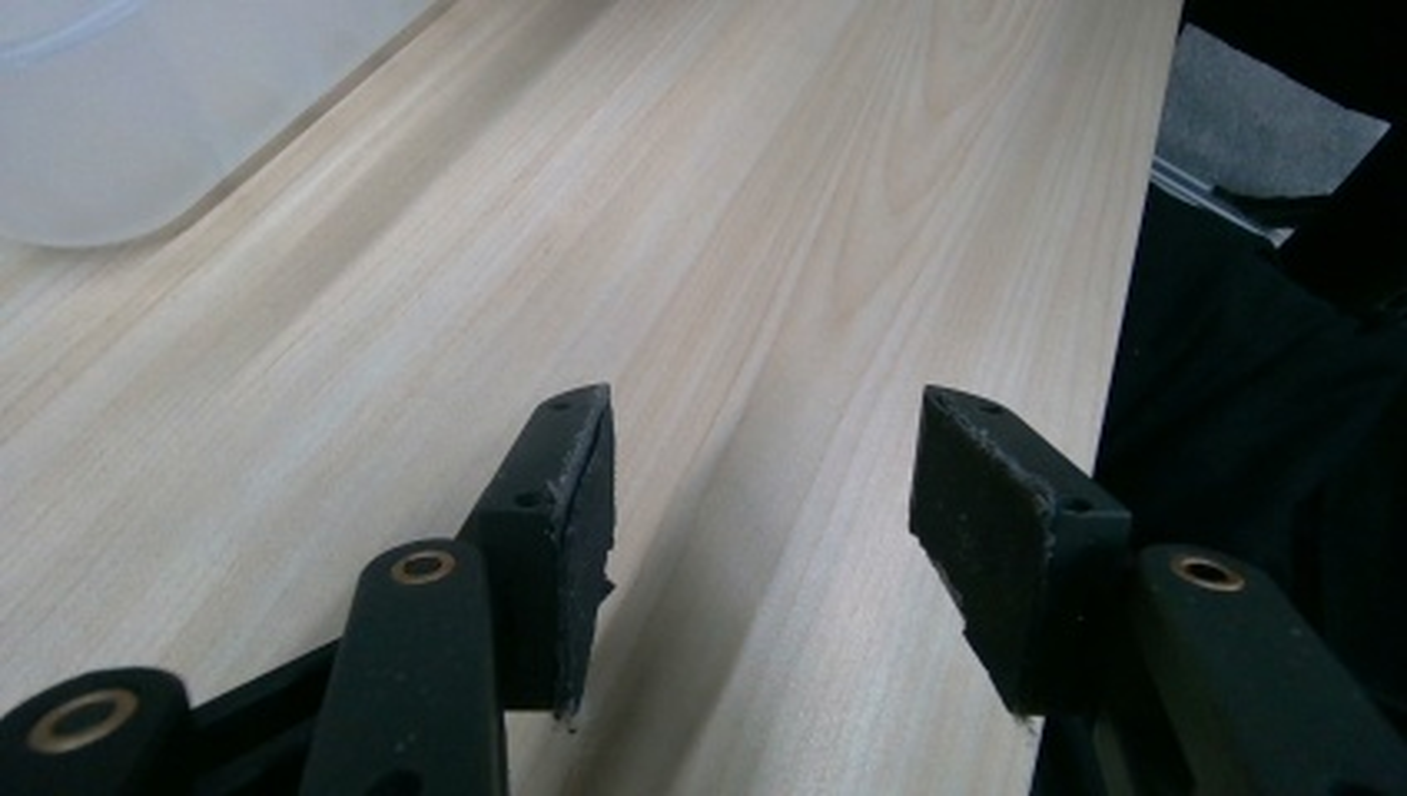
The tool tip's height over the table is 3.5 cm.
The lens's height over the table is 13.6 cm.
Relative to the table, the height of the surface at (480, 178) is 0.0 cm.
